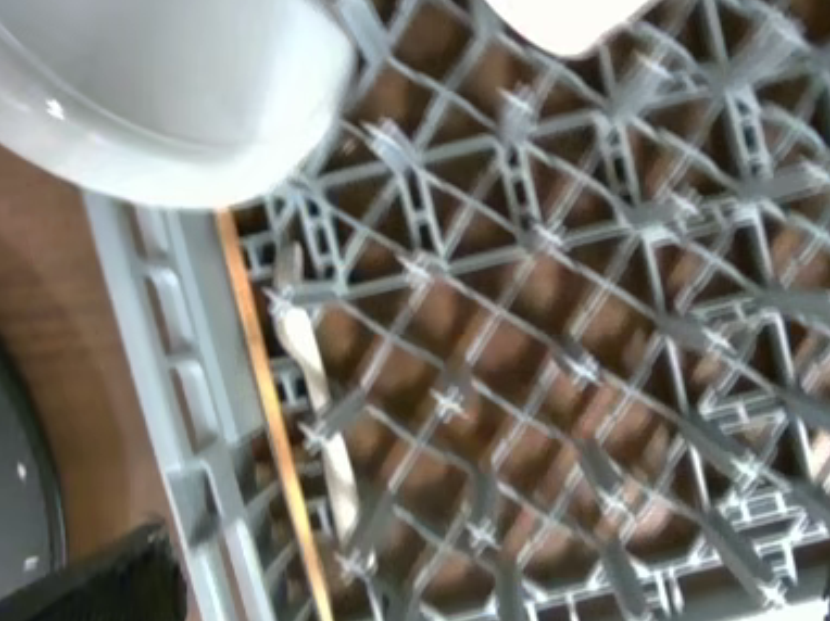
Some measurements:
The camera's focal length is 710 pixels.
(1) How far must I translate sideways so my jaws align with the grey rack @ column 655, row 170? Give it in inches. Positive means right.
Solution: 2.8
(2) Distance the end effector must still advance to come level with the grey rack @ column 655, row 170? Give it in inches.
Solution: 10.8
